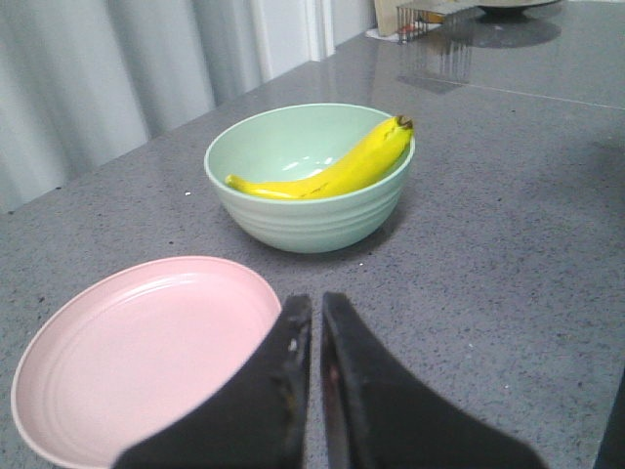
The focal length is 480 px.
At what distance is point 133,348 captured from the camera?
38.5 cm

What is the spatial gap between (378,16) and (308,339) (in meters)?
1.048

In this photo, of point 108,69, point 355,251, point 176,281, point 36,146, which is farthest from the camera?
point 108,69

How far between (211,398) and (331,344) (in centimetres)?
2.8

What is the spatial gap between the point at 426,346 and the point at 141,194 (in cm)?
38.9

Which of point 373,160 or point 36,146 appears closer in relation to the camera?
point 373,160

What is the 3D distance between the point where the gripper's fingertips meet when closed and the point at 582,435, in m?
0.276

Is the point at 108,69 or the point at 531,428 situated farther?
the point at 108,69

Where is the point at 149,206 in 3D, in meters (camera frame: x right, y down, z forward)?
(-0.191, -0.009, 0.566)

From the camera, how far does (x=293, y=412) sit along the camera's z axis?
6.4cm

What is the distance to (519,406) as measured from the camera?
324 mm

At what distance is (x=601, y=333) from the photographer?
367 mm

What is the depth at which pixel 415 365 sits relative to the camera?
35.5 cm

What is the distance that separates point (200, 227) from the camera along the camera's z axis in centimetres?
52.2

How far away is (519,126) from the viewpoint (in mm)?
656

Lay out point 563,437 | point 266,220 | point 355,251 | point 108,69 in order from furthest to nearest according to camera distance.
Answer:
point 108,69
point 355,251
point 266,220
point 563,437

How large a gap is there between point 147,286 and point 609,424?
364 millimetres

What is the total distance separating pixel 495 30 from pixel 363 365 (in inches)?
42.30

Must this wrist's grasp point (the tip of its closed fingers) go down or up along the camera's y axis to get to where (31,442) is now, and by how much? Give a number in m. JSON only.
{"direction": "down", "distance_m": 0.106}

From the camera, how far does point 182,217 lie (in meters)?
0.541

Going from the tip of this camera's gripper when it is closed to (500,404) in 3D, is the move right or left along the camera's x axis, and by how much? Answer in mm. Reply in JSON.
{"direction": "right", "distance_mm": 126}

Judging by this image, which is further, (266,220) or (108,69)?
(108,69)

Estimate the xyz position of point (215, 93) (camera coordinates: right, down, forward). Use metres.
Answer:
(-0.164, -0.203, 0.810)

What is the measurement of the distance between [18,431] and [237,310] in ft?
0.565

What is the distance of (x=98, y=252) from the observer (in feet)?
1.640

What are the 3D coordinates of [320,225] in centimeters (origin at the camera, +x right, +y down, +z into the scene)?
(0.6, 0.9, 38.9)

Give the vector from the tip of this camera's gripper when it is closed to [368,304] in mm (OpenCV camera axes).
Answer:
(48, 43, 293)
